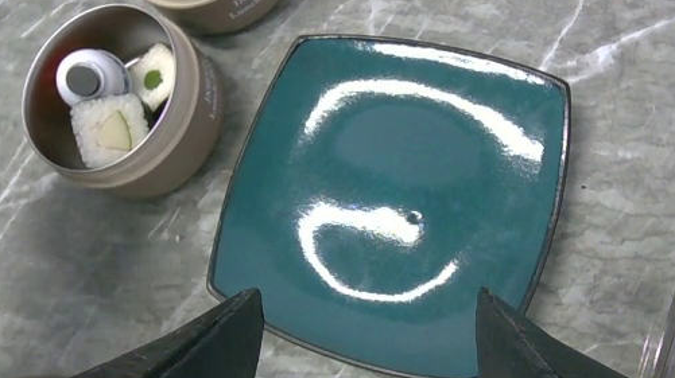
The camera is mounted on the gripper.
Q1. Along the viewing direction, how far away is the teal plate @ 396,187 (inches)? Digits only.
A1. 11.9

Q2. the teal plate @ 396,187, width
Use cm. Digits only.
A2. 18.5

